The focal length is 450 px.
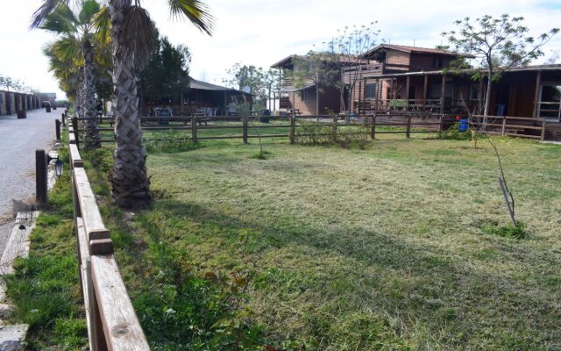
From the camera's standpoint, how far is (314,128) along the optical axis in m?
16.3

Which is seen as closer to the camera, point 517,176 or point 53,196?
point 53,196

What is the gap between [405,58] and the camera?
1300 inches

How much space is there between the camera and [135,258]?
15.9 ft

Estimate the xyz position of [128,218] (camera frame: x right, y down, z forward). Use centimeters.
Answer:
(-220, 63, 646)

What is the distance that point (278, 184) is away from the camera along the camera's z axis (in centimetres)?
852

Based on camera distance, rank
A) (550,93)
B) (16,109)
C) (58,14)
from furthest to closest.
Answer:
(16,109), (550,93), (58,14)

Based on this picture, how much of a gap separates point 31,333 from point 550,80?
2409 centimetres

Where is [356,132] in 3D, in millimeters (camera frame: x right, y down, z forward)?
(2689, -1539, 15867)

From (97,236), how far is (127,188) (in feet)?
17.3

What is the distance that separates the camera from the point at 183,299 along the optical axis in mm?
3545

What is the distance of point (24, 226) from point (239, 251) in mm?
3242

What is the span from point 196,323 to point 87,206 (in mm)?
1149

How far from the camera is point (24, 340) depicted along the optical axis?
10.7 ft

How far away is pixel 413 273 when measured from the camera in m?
4.36

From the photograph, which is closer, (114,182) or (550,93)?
(114,182)

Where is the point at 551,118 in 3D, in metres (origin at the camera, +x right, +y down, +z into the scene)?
(12.56, -2.62, 20.72)

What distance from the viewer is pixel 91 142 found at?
14219 millimetres

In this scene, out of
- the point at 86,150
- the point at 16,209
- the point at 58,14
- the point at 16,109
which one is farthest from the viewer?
the point at 16,109

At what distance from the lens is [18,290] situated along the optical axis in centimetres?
402

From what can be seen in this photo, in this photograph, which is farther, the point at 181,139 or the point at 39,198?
the point at 181,139

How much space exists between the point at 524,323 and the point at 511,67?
21.2 metres

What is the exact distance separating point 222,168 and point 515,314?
7.77 metres
